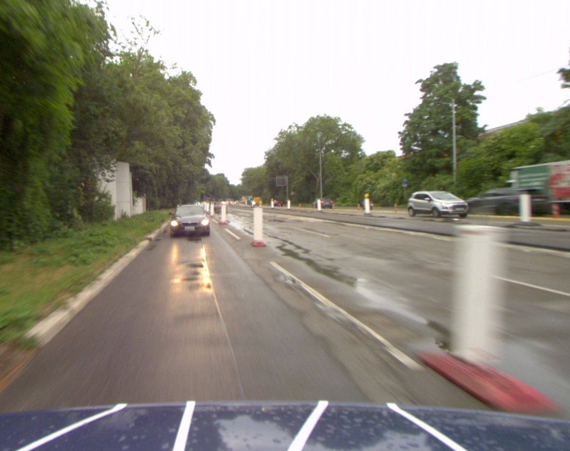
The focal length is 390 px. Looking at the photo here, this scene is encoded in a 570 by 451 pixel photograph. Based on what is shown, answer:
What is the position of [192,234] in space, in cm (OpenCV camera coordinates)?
(-438, 44, 1750)

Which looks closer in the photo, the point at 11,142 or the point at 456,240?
the point at 11,142

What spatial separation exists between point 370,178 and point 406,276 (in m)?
49.9

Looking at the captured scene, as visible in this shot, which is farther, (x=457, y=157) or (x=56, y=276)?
(x=457, y=157)

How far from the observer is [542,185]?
2689cm

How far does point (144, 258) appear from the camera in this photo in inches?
434

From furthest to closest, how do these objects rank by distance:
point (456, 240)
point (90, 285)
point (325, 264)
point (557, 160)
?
point (557, 160)
point (456, 240)
point (325, 264)
point (90, 285)

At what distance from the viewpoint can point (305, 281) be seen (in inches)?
340

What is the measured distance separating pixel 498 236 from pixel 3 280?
16212 mm

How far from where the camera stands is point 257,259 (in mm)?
11574

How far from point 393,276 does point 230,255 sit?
5.02 metres

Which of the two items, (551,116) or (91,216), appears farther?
(551,116)

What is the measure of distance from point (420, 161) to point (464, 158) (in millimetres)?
3944

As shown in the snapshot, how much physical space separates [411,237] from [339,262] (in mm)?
7715

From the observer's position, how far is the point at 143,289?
23.4ft

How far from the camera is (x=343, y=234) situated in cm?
1990

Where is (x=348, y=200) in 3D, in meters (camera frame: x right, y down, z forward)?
(9.28, -4.26, 68.36)

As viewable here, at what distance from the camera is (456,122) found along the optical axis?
41189mm

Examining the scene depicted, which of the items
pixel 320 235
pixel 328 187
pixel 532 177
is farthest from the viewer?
pixel 328 187

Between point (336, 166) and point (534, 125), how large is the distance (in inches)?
1595

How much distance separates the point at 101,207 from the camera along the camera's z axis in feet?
73.4

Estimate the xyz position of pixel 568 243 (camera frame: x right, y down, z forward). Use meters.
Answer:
(8.05, 0.48, 14.11)

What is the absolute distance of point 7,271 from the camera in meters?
7.24
